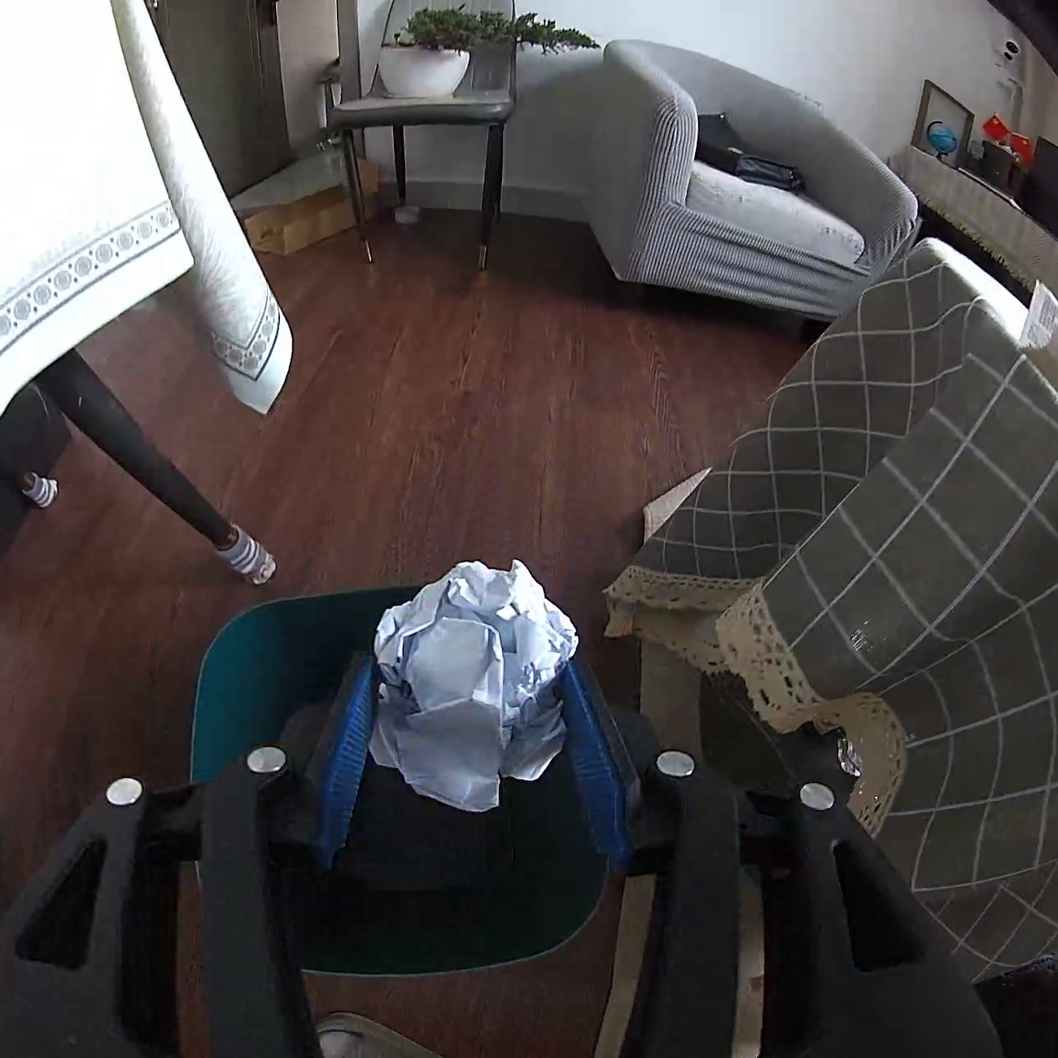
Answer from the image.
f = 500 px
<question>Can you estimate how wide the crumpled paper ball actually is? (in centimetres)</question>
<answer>3.9</answer>
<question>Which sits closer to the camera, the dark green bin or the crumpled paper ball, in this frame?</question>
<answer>crumpled paper ball</answer>
